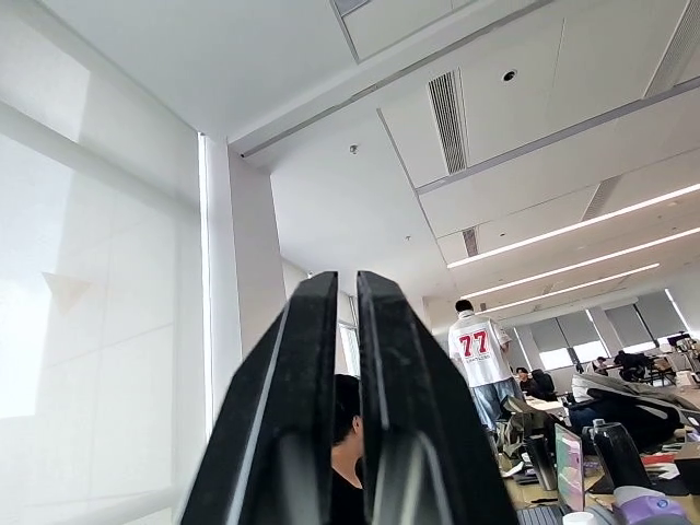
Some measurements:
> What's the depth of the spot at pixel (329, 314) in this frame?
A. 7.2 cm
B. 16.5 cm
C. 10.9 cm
A.
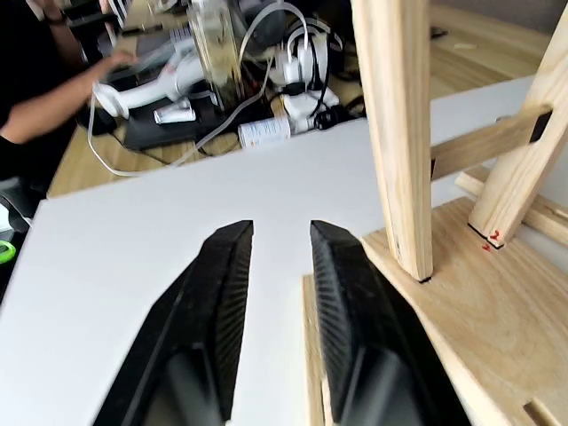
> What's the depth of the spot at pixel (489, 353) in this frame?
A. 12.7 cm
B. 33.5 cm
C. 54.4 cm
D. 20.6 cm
D.
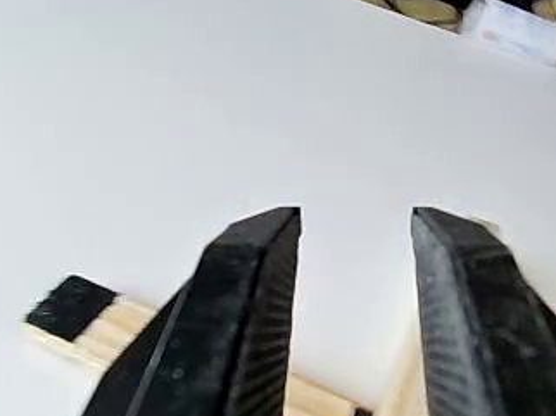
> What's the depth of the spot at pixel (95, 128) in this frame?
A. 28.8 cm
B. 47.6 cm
A.
